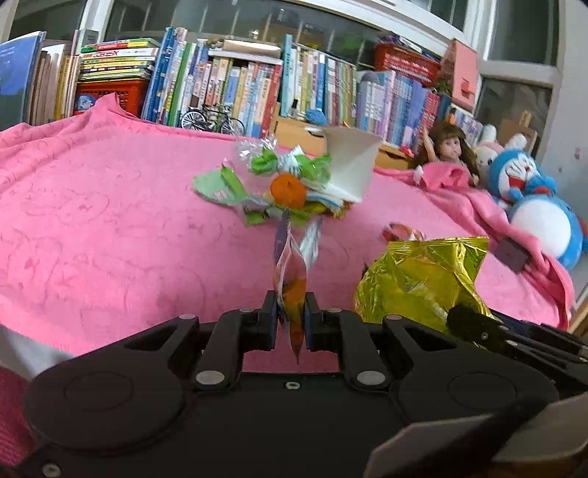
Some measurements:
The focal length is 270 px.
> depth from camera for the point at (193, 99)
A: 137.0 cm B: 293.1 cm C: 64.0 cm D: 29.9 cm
C
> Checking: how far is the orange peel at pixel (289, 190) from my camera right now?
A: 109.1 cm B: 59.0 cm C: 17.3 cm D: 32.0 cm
D
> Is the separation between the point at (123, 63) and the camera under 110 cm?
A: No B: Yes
B
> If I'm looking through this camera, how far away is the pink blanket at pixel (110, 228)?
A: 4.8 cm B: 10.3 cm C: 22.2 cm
C
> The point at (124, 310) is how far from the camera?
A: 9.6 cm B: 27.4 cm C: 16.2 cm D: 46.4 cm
C
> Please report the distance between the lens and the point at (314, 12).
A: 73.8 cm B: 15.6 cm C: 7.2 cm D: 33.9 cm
A
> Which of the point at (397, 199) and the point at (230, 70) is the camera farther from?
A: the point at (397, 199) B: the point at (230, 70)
B
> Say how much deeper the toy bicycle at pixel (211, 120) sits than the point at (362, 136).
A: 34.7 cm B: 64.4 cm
A
